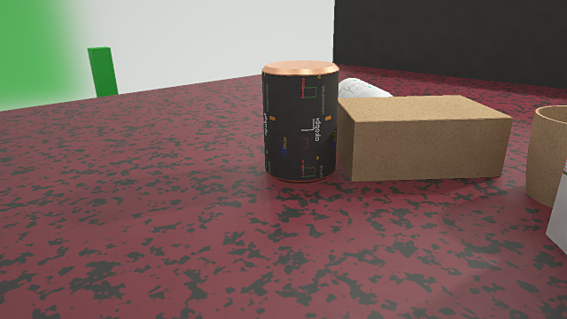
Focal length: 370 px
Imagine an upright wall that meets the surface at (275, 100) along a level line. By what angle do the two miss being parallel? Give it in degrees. 0°
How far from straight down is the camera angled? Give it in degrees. 69°
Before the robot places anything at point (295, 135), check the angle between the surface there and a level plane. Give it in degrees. 90°
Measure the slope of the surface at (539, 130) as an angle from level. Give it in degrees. 89°
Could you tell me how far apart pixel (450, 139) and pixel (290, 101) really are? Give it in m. 0.158m
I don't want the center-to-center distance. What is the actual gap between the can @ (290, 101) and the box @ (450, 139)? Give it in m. 0.011m
